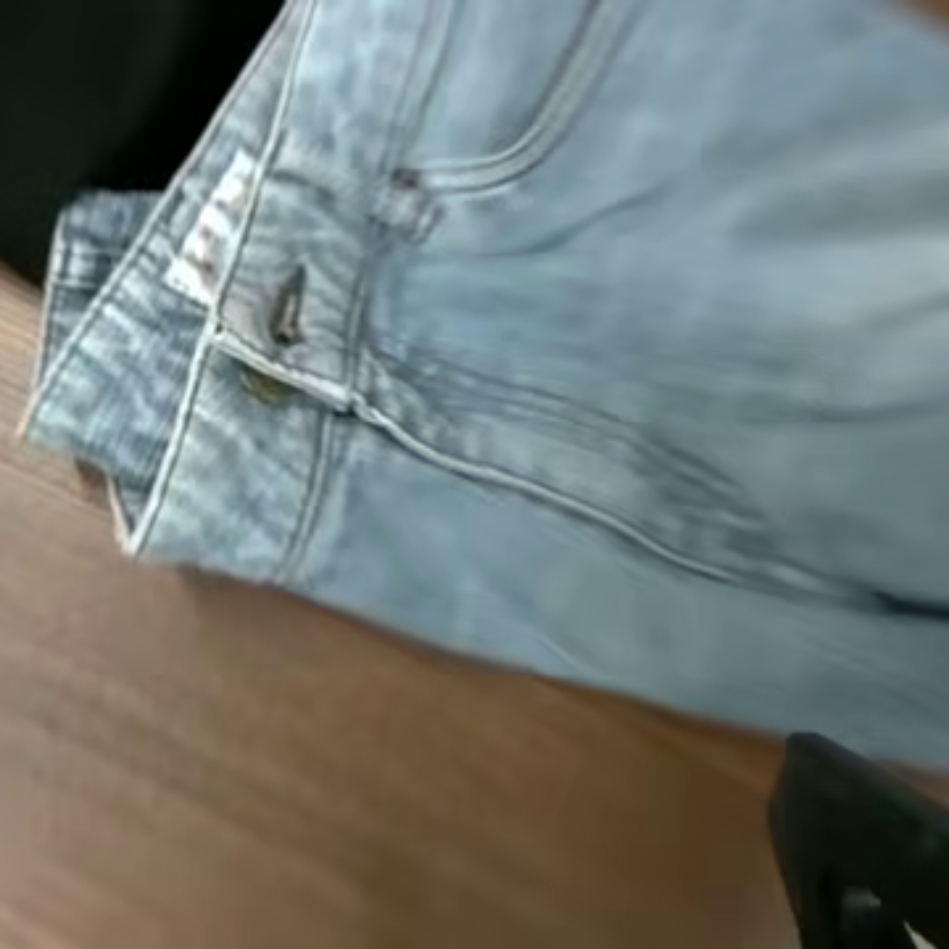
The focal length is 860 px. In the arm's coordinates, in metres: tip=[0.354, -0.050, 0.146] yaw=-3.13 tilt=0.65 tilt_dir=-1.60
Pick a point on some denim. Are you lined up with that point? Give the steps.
Denim: at (670, 383)
Spot straight below the gripper: (340, 695)
Offset right in the image ≈ 0.095 m
Offset up in the image ≈ 0.091 m
Image right, in the arm's axes = (cos(yaw), sin(yaw)) = (cos(-3.13), sin(-3.13)) = (-1.000, -0.012)
Image up, in the arm's axes = (-sin(yaw), cos(yaw)) = (0.012, -1.000)
Move = offset right × image right + offset up × image up = 0.095 × (-1.000, -0.012) + 0.091 × (0.012, -1.000) = (-0.094, -0.092) m
Target = tip + move = (0.354, -0.050) + (-0.094, -0.092) = (0.260, -0.142) m
Length of the move = √((-0.094)² + (-0.092)²) = 0.132 m
Lined up (within 0.02 m)? 0.132 ≥ 0.02, so no
